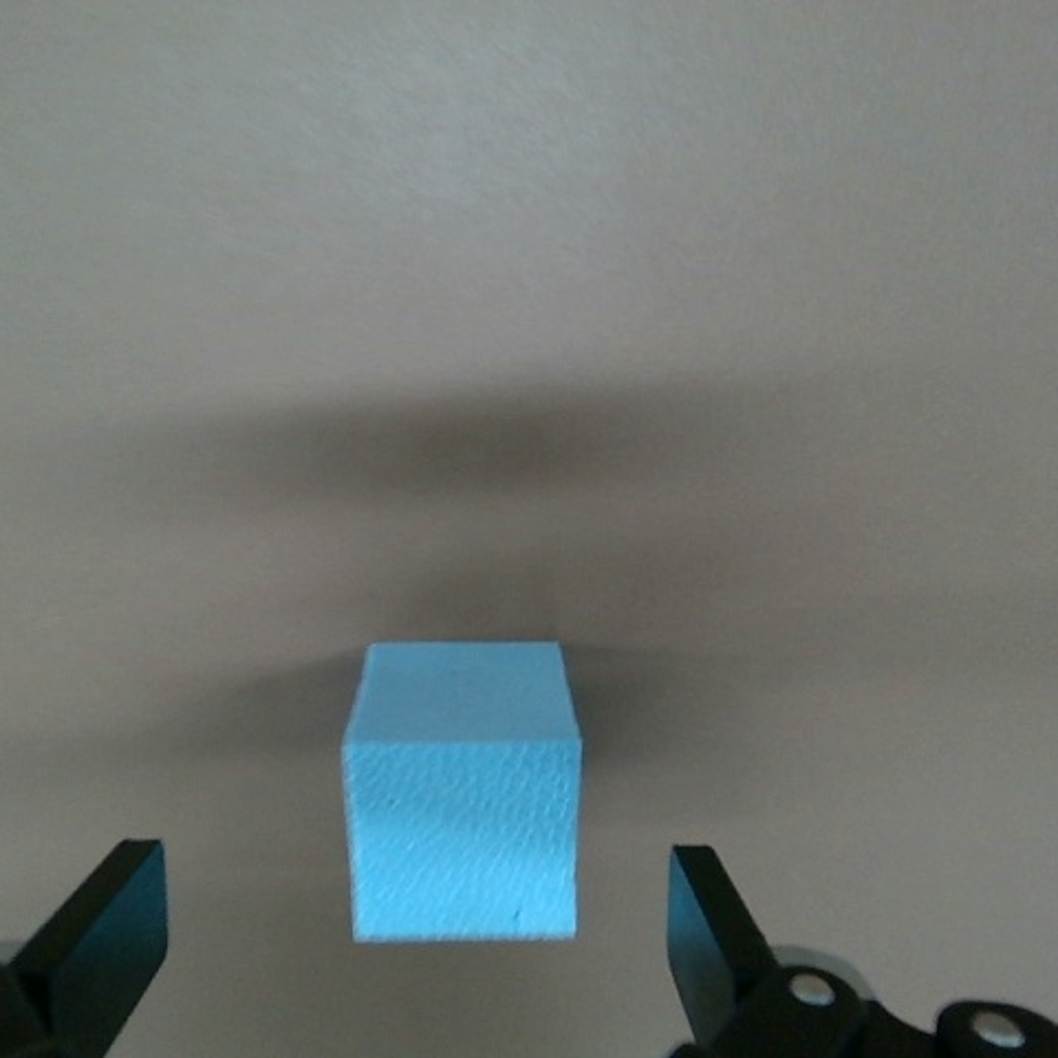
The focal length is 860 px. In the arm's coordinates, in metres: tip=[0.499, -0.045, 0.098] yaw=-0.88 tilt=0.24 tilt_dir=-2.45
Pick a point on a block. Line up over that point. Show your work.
Block: at (461, 818)
Spot straight below the gripper: (432, 719)
Error right in the image ≈ 0.006 m
Error up in the image ≈ -0.024 m
Image right, in the arm's axes = (cos(yaw), sin(yaw)) = (cos(-0.88), sin(-0.88)) = (0.637, -0.771)
Image up, in the arm's axes = (-sin(yaw), cos(yaw)) = (0.771, 0.637)
Move = error right × image right + error up × image up = 0.006 × (0.637, -0.771) + (-0.024) × (0.771, 0.637) = (-0.015, -0.020) m
Goal = tip + move = (0.499, -0.045) + (-0.015, -0.020) = (0.484, -0.065) m
Length of the move = √((-0.015)² + (-0.020)²) = 0.025 m
Lined up already (within 0.02 m)? 0.025 ≥ 0.02, so no
